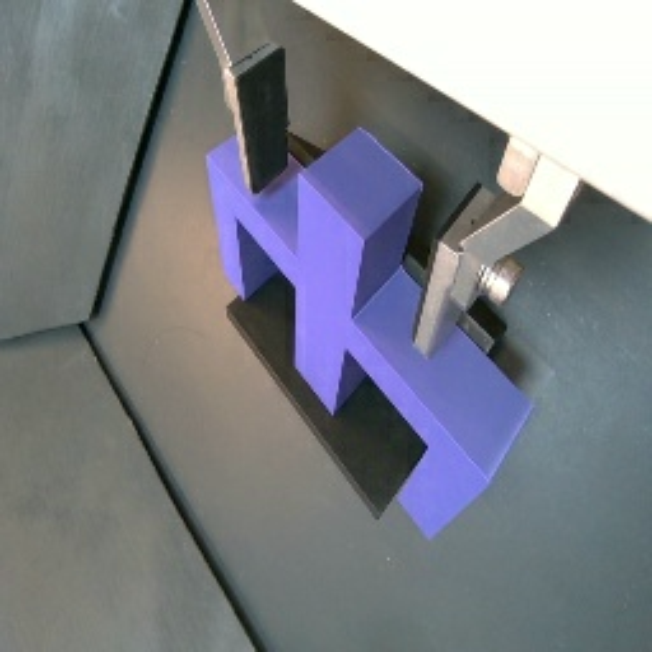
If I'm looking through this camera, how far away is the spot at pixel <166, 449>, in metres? Around 0.324 m.
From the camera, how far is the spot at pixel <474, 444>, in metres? It's roughly 0.132 m from the lens.
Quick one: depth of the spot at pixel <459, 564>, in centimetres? Roughly 20.7 cm.
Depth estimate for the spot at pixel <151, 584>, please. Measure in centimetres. Roughly 29.0 cm.
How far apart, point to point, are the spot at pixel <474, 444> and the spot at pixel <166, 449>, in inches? Roughly 10.4 in.
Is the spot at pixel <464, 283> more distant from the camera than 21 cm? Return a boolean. false
